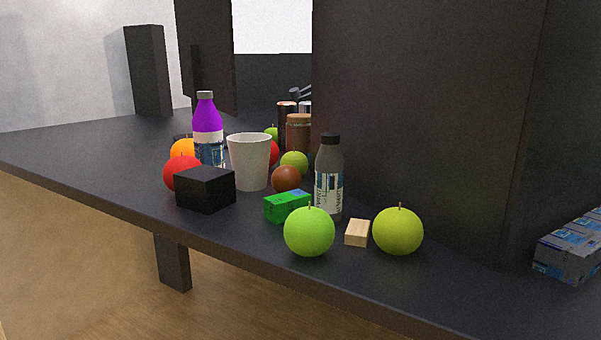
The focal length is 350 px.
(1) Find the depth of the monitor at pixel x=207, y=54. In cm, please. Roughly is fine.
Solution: 90
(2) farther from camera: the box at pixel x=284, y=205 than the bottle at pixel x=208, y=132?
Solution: nope
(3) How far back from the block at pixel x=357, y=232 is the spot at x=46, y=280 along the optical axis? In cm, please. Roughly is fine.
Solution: 92
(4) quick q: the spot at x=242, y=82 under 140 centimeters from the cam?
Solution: nope
